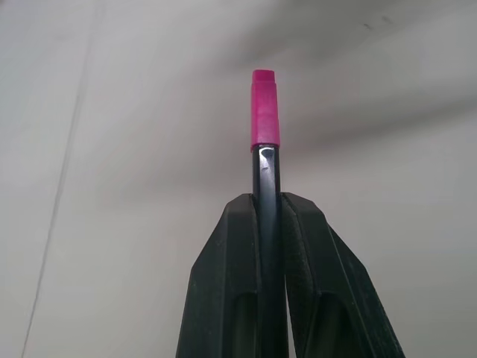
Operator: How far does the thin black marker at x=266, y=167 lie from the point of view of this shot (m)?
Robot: 0.096 meters
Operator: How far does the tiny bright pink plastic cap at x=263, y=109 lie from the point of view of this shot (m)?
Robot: 0.106 meters
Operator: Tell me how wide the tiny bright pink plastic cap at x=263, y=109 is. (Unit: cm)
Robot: 1.0 centimeters
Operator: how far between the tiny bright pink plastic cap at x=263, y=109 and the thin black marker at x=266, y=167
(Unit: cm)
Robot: 2.3 centimeters
